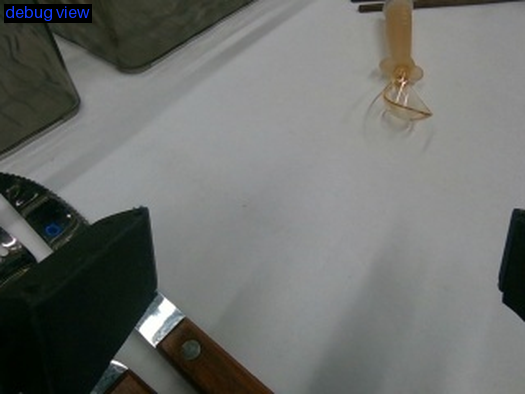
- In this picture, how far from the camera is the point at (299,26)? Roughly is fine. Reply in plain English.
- Depth: 10 inches.
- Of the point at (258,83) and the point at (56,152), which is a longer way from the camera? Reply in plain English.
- The point at (258,83), it's more distant.
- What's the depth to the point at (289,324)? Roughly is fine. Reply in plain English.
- Maybe 5 inches.
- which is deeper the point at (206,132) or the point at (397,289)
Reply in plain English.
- That's the point at (206,132).
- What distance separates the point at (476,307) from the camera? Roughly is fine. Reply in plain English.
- It's roughly 5 inches from the lens.
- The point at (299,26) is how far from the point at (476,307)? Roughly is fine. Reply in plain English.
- roughly 8 inches
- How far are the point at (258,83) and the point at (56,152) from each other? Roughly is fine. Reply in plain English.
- approx 4 inches
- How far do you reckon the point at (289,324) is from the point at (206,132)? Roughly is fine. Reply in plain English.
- Roughly 4 inches in a straight line.
